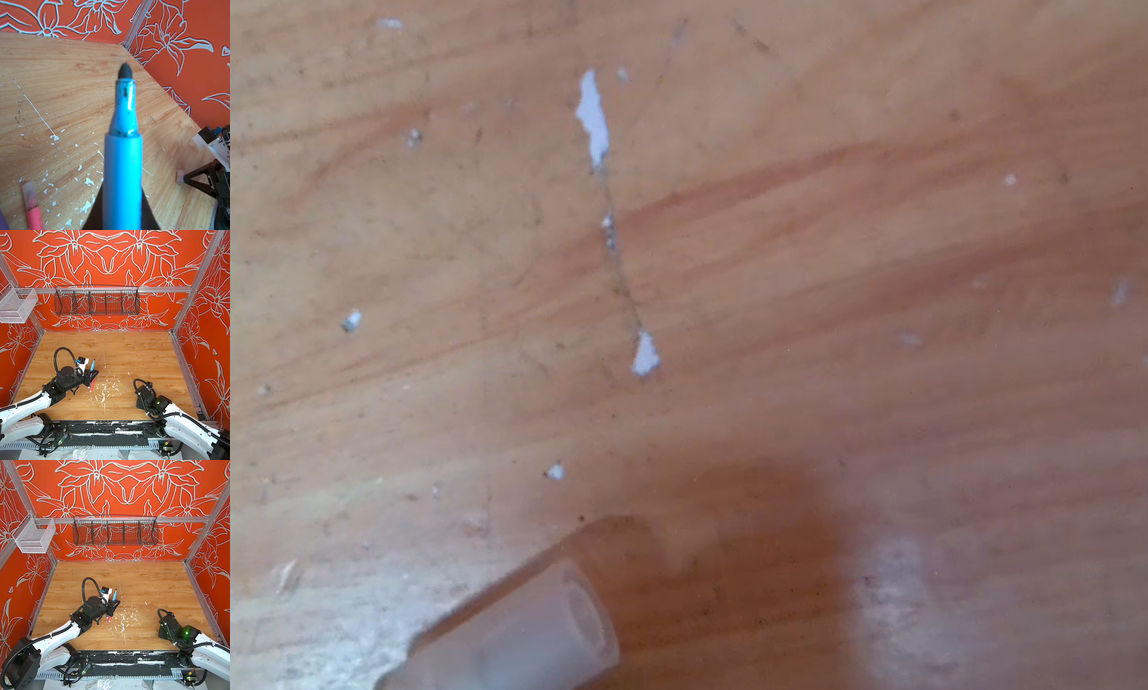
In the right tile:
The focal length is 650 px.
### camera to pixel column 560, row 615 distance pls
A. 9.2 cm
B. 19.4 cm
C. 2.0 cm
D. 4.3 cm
A. 9.2 cm

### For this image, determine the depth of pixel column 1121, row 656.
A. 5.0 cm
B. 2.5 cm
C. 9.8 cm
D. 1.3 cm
C. 9.8 cm

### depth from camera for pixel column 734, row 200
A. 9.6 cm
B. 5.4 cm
A. 9.6 cm

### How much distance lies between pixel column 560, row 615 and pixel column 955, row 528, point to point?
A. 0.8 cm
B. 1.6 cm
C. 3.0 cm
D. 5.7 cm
D. 5.7 cm

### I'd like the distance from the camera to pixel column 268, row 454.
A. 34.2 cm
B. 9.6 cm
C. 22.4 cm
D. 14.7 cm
B. 9.6 cm

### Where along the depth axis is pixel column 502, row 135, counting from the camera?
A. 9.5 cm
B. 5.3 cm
A. 9.5 cm

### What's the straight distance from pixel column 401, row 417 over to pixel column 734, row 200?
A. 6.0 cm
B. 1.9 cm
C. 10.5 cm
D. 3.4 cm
A. 6.0 cm

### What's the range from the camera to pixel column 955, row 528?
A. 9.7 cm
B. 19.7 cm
A. 9.7 cm

